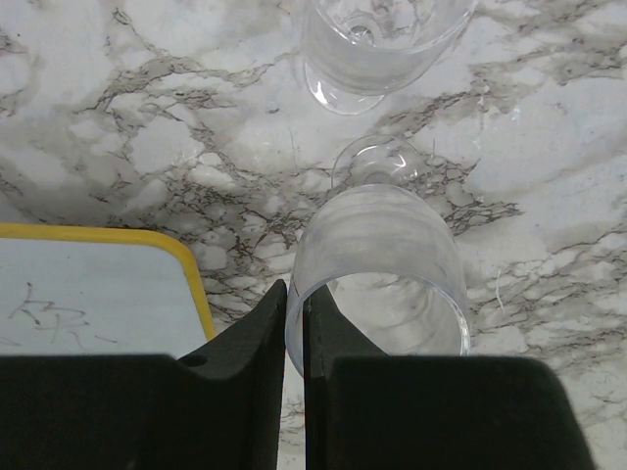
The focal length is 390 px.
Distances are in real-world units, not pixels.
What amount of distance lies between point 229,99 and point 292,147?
0.059m

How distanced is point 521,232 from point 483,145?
0.262ft

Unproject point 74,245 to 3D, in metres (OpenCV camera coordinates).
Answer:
(-0.114, 0.002, 0.180)

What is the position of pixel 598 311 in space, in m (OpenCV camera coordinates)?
(0.245, 0.063, 0.332)

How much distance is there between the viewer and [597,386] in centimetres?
34.9

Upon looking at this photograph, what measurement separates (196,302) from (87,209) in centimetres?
16.9

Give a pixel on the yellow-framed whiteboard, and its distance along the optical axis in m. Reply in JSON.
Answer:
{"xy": [88, 294], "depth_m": 0.210}

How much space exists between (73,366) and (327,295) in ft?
0.308

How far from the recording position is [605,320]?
334mm

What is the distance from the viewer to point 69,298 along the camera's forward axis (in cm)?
21.4

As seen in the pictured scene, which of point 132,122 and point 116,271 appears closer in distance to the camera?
point 116,271

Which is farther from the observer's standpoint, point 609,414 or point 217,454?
point 609,414

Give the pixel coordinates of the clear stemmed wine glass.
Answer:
[377, 264]

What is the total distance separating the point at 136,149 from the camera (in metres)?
0.302

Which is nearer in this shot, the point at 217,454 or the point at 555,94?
the point at 217,454

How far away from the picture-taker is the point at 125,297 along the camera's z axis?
0.212 metres

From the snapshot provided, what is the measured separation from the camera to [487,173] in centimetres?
30.4

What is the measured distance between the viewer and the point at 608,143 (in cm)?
29.8

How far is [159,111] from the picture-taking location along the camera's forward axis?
294 millimetres
